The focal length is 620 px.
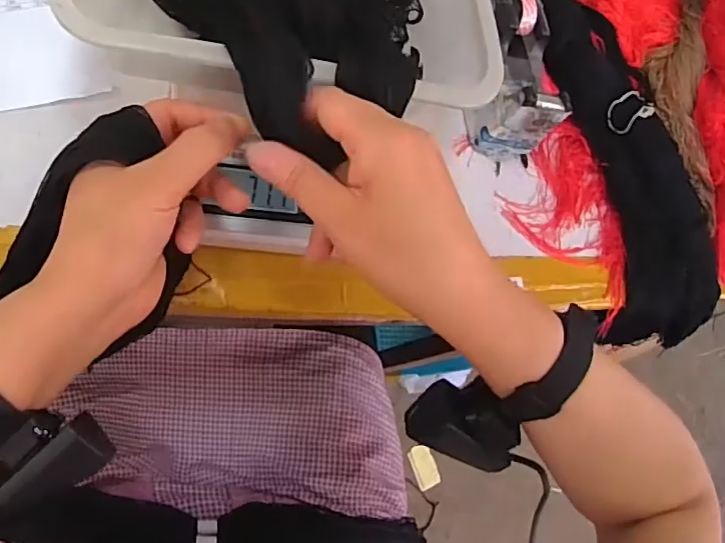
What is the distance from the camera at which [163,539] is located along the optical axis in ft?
1.378

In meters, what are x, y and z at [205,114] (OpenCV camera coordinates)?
(-0.081, -0.082, 0.308)

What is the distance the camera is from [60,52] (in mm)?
367

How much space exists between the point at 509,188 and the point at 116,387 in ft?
1.274

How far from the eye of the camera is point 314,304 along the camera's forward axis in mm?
401

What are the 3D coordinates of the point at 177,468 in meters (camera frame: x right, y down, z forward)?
(-0.165, 0.194, 0.554)

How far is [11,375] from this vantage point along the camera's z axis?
0.245 m

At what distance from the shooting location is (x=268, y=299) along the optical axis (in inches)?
15.24

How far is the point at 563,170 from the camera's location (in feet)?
1.679

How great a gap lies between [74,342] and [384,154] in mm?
168

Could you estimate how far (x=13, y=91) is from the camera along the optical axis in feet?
1.151

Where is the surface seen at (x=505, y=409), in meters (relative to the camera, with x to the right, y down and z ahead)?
(0.077, 0.073, 0.313)

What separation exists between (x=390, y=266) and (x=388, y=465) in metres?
0.347

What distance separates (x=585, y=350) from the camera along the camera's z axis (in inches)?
11.91

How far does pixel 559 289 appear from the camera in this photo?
48.6 centimetres

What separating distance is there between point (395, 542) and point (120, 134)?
418mm
